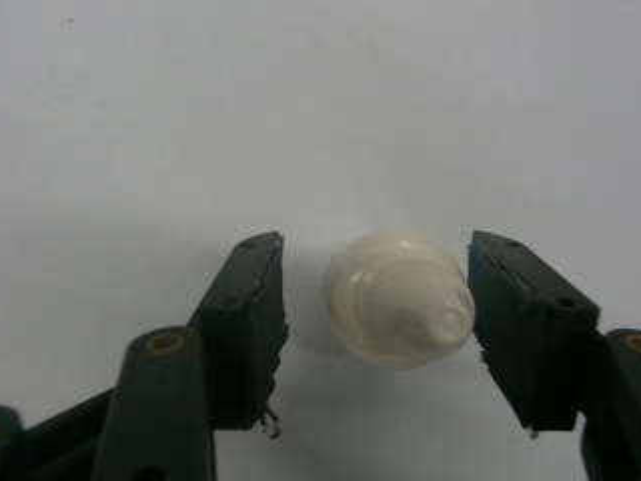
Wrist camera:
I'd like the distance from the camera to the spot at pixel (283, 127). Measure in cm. approx. 14.4 centimeters
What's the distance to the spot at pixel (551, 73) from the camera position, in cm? approx. 14.6 centimeters
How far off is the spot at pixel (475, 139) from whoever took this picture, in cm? approx. 14.5 centimeters
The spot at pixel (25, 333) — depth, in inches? approx. 5.5 inches
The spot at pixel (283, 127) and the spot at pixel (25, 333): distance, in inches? approx. 4.1 inches
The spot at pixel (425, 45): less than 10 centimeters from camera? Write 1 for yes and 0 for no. 0
